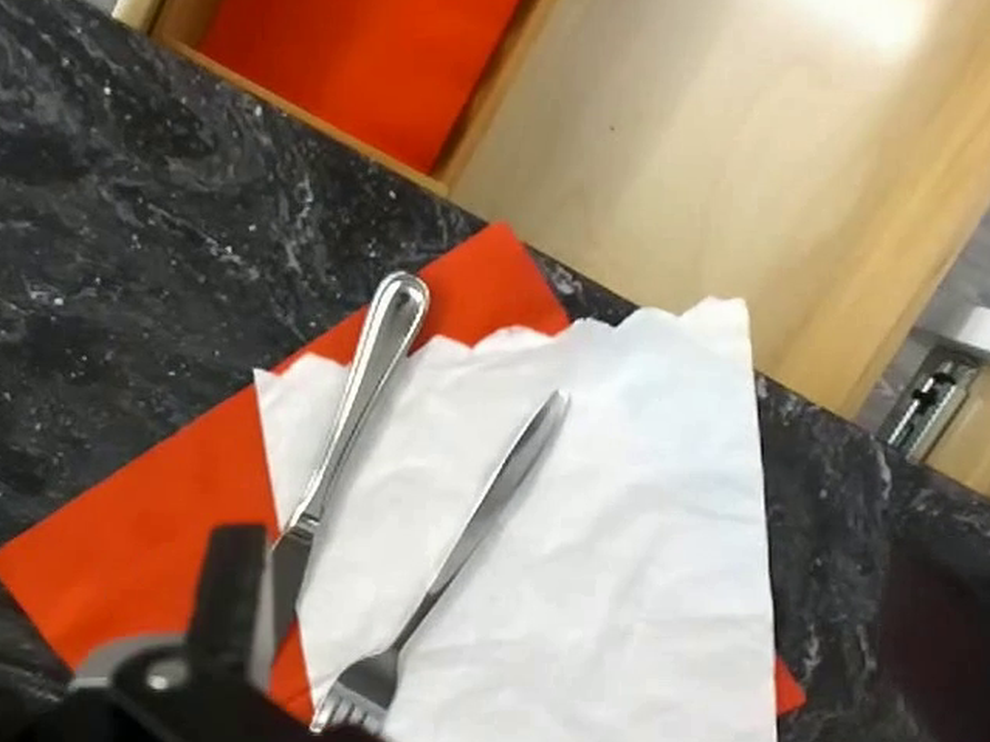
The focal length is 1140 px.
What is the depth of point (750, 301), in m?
0.597
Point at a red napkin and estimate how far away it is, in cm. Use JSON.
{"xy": [95, 572], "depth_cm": 46.9}
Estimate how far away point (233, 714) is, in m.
0.108
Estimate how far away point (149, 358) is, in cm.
44.9
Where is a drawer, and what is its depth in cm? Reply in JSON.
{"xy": [784, 65], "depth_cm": 56.8}
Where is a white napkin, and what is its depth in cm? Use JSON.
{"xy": [584, 700], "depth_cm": 48.2}
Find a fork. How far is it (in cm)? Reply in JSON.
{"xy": [364, 688], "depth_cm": 47.5}
